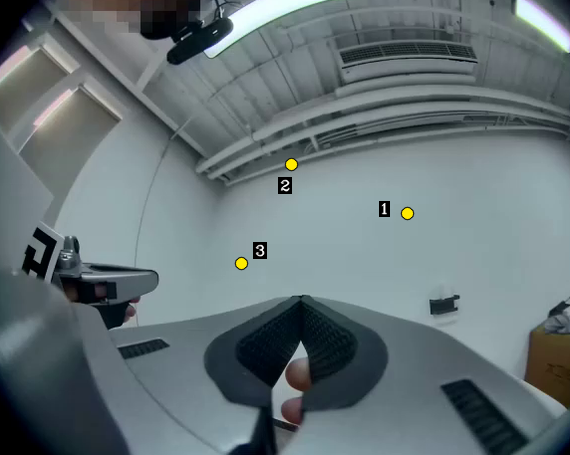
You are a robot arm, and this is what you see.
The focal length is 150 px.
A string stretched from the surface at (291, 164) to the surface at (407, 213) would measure 126 cm.
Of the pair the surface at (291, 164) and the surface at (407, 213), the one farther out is the surface at (291, 164).
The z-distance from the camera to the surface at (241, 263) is 143 cm.
